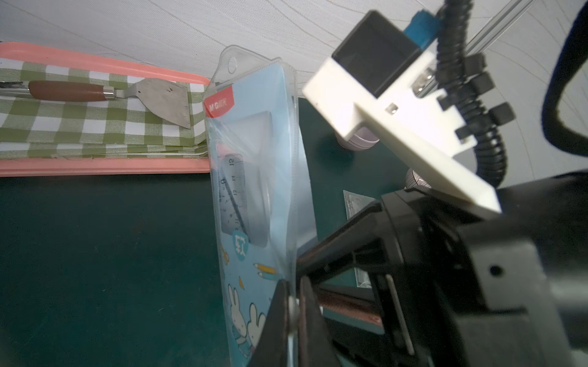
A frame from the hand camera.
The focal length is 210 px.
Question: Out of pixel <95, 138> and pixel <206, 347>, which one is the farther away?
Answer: Pixel <95, 138>

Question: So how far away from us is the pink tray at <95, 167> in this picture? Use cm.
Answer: 26.8 centimeters

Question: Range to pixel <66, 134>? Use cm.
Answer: 27.1 centimeters

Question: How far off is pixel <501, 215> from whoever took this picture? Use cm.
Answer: 7.0 centimeters

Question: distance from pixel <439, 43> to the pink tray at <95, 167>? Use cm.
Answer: 36.8 centimeters

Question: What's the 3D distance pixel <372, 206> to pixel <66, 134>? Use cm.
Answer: 38.2 centimeters

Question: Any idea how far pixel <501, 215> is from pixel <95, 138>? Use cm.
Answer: 40.7 centimeters

